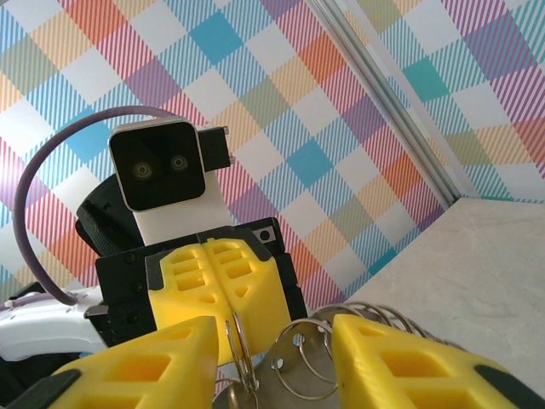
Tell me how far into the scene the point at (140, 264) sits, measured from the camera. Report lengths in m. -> Somewhere near 0.169m.
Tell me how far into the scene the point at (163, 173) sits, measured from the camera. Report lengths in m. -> Somewhere near 0.167m.
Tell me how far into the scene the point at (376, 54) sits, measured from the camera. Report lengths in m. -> Somewhere near 0.759m.
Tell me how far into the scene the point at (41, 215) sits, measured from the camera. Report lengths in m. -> Somewhere near 0.702m.
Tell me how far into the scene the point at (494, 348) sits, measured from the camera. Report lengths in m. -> Somewhere near 0.453m.
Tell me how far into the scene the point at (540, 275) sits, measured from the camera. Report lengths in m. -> Somewhere near 0.500m.
